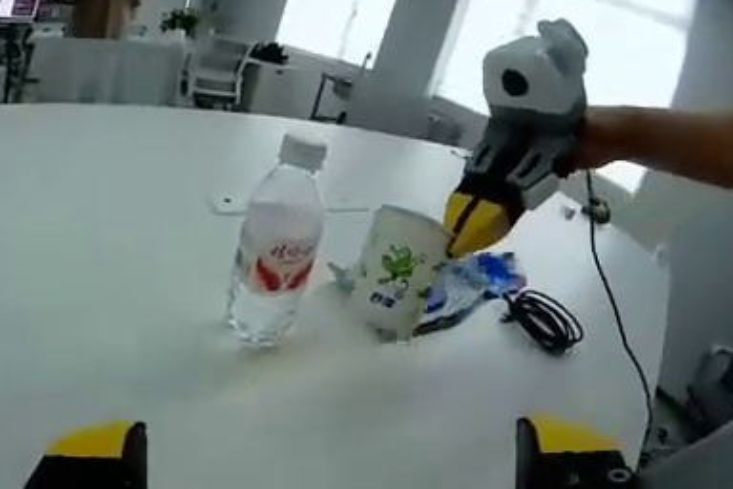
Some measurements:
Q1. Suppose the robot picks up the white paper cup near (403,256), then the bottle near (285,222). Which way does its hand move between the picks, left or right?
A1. left

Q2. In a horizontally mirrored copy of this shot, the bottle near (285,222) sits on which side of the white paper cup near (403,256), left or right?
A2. right

